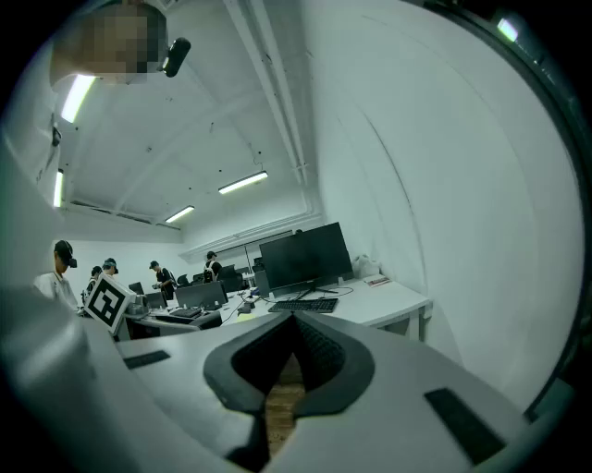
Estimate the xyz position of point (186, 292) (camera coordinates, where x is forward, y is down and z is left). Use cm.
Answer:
(125.8, 60.3, 120.8)

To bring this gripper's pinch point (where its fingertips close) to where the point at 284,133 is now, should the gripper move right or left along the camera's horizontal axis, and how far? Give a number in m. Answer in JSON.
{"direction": "left", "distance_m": 0.159}

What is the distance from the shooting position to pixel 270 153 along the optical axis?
8.926ft

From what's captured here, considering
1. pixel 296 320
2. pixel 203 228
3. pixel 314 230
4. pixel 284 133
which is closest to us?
pixel 296 320

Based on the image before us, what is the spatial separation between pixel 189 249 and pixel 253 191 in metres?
2.836

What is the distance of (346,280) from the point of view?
100.7 cm

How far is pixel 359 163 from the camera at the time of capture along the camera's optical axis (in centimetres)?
86.1

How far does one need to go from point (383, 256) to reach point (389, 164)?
602 millimetres

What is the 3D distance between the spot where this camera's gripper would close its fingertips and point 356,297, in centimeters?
73.6

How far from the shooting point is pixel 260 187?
12.223 ft

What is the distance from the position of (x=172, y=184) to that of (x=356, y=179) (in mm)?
3858

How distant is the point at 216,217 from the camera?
398.1cm

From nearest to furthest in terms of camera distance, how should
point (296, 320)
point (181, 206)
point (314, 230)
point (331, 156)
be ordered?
1. point (296, 320)
2. point (314, 230)
3. point (331, 156)
4. point (181, 206)

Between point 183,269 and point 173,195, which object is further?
point 183,269

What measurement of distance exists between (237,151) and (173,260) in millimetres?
3942

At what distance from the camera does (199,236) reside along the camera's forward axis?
13.050ft

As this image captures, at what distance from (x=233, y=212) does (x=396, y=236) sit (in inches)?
158.55

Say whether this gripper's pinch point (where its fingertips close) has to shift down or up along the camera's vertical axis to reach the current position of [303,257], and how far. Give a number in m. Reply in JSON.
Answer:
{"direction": "down", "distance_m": 0.079}

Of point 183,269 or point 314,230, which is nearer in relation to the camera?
point 314,230

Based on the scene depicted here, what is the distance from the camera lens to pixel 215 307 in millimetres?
1127

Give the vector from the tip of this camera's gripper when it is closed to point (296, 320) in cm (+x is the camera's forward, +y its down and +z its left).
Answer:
(-0.9, 0.9, -0.8)

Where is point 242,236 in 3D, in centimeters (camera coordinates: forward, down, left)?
(372.2, -2.9, 145.9)

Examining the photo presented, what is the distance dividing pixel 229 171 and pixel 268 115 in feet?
5.267

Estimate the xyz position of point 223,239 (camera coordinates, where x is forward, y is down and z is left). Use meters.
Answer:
(3.770, 0.050, 2.082)

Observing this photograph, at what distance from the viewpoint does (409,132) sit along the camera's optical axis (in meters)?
0.336

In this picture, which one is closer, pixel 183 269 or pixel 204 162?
pixel 204 162

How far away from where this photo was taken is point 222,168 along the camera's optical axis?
2.756 metres
